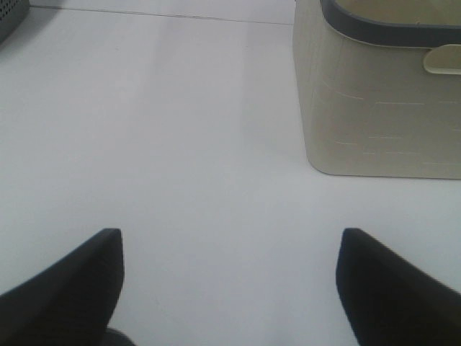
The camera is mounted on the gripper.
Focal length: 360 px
What 3D move, in the hand's own frame, puts the fingertips on the beige bin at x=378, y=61? In m, please. Answer: right by 0.130; up by 0.041; forward by 0.214
